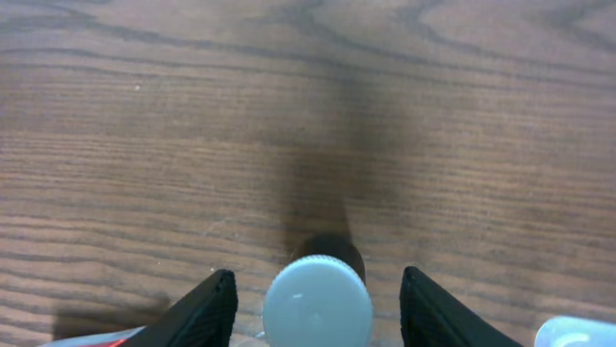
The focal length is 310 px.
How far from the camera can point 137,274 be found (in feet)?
0.65

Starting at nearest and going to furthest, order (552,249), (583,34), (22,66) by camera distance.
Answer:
(552,249) → (583,34) → (22,66)

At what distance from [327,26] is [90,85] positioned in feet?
0.62

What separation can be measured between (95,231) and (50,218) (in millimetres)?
36

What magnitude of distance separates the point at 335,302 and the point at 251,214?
133mm

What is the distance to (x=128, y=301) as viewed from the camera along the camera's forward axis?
0.19 meters

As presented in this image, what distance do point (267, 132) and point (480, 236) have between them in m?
0.15

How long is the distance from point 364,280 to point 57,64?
0.29m

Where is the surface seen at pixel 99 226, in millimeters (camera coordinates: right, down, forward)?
(-141, 35, 207)

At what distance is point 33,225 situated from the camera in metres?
0.21

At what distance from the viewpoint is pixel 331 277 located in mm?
79

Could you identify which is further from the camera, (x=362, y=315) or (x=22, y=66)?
(x=22, y=66)

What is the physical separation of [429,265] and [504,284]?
0.144 ft

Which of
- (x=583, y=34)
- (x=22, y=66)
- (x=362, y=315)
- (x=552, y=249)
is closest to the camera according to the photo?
(x=362, y=315)

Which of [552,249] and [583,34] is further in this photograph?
[583,34]

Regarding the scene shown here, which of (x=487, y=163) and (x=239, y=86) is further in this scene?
(x=239, y=86)

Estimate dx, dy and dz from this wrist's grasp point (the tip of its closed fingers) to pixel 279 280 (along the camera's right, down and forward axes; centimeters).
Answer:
(-0.7, -0.6, -1.4)

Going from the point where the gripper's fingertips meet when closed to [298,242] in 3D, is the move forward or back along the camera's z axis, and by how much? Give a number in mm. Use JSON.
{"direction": "forward", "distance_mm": 101}

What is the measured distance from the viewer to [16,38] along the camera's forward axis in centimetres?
25.8

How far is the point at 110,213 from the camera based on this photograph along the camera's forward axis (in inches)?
8.24

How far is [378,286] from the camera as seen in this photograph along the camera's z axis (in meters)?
0.19

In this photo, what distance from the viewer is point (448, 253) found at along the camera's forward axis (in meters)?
0.19

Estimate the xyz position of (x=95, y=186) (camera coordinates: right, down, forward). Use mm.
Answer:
(-149, 9, 215)

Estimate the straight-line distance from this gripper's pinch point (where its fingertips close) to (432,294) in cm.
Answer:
3.7

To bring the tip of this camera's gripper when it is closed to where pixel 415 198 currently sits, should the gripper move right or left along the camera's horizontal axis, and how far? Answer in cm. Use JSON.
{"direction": "right", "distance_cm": 6.8}

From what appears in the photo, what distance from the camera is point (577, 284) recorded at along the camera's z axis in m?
0.18

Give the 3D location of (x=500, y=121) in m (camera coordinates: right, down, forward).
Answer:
(0.129, -0.035, 0.211)
